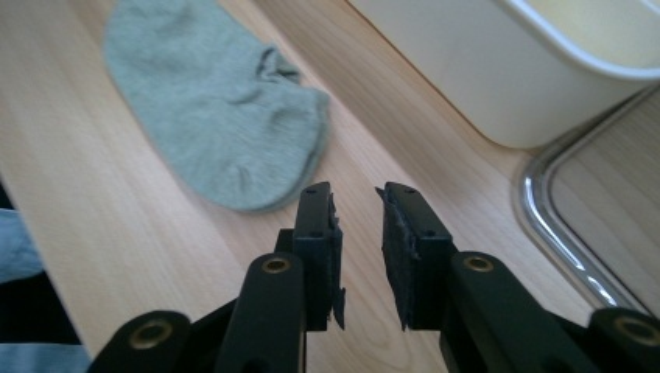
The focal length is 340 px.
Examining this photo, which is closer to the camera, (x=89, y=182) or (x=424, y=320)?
(x=424, y=320)

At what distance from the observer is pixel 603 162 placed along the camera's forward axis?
16.7 centimetres

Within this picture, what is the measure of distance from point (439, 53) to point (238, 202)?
117mm

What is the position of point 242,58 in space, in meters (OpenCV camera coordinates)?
(-0.049, -0.071, 0.188)

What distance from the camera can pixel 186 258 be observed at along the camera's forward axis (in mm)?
169

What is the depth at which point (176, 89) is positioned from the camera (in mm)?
187

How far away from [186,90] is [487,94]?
15.4 cm

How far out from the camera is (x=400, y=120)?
0.180 meters

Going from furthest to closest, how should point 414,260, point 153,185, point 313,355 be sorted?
point 153,185, point 313,355, point 414,260

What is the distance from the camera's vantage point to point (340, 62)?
0.629 feet

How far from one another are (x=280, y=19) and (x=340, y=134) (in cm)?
8.3

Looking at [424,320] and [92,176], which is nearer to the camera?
[424,320]

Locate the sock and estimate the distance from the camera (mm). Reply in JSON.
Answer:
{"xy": [218, 117], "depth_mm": 179}

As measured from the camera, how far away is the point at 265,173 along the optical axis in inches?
6.57

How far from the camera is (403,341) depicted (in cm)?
15.3

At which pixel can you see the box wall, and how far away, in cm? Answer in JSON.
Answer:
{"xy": [497, 76], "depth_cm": 13.3}

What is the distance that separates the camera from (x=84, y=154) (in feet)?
0.615

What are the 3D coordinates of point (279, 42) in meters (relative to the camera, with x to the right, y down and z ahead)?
(-0.029, -0.084, 0.198)
